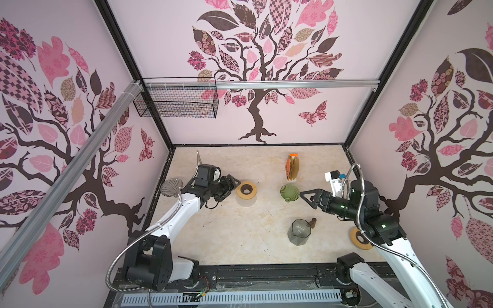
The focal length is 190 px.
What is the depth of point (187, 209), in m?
0.542
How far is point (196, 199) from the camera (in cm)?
57.8
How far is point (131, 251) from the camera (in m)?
0.419
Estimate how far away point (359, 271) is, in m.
0.617
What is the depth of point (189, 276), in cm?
63.4
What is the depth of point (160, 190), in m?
0.920
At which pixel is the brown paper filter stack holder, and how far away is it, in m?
(292, 162), 1.045 m
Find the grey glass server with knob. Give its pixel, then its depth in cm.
(299, 231), 92.0 cm
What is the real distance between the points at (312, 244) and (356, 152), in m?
0.711
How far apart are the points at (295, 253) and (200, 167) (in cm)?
55.9
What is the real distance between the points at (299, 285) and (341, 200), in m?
0.405
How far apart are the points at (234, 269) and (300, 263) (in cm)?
28.2
